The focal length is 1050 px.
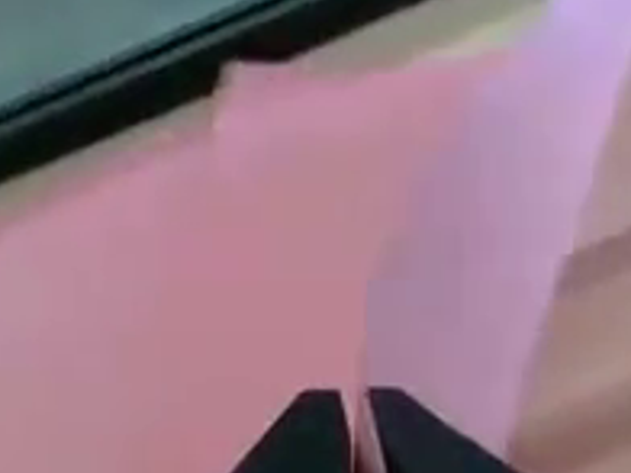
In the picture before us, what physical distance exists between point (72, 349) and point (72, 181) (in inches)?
3.23

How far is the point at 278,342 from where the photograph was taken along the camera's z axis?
325 mm

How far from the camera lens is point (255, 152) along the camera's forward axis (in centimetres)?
38.7

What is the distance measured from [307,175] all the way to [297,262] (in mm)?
41

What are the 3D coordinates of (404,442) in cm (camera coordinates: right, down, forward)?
(0.7, 1.7, 8.8)

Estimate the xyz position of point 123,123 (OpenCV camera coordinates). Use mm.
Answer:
(-77, -45, 413)

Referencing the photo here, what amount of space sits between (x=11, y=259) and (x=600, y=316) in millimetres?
207

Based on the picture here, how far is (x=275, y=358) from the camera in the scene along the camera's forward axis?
32.1cm

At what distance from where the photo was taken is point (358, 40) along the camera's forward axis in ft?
1.368

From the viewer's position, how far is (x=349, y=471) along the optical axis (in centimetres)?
8.7

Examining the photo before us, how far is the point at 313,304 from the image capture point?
1.094 feet

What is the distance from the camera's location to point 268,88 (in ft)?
1.346

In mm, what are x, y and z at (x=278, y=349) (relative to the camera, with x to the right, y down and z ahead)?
(-12, 35, 324)

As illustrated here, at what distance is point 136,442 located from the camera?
311 millimetres

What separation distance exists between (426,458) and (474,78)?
12.44 inches

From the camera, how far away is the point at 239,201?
37.2cm

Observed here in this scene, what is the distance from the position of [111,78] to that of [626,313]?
216 mm
